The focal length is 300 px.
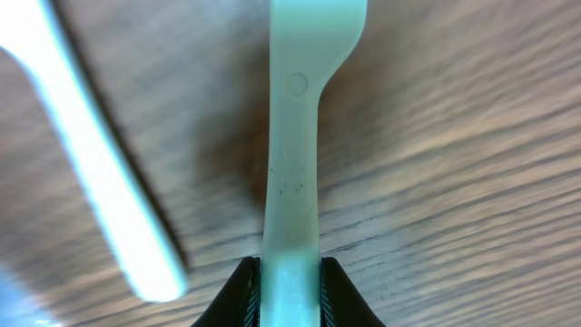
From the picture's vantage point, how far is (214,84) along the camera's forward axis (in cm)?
10.0

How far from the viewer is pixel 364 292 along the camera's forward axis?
0.432ft

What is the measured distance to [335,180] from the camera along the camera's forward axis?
0.113m

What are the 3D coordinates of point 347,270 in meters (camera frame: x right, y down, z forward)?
(0.026, 0.047, 0.127)

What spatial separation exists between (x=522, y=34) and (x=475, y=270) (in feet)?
0.315

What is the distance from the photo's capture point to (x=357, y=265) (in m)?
0.127

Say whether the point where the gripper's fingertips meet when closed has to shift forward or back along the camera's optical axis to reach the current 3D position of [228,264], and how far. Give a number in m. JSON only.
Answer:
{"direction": "forward", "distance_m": 0.031}

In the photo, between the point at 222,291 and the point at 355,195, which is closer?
the point at 222,291

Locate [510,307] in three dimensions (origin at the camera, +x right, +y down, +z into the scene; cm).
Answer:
(10.4, 6.8, 13.6)

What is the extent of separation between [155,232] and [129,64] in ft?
0.213

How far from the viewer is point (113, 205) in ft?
0.377

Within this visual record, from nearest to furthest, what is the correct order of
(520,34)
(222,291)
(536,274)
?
(222,291) < (520,34) < (536,274)

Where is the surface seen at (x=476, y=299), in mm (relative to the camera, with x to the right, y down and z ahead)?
(87, 63, 134)

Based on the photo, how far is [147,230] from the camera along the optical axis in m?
0.119

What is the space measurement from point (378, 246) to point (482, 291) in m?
0.057

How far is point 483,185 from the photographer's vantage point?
4.54 inches

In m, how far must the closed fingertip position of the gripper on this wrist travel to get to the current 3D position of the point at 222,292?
0.030

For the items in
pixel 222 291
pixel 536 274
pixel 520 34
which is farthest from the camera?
pixel 536 274

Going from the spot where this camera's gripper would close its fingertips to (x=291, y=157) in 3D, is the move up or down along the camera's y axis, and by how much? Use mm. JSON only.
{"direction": "up", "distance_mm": 36}

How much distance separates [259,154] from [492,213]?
0.321 feet

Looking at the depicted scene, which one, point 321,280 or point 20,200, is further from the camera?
point 20,200

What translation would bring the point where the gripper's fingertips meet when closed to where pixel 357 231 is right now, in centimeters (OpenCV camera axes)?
(2.9, -0.7, 2.6)

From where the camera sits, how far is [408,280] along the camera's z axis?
0.130 meters

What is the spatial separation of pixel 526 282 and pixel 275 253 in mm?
123

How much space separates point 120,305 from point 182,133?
8.8cm

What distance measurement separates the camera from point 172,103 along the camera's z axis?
0.335 ft
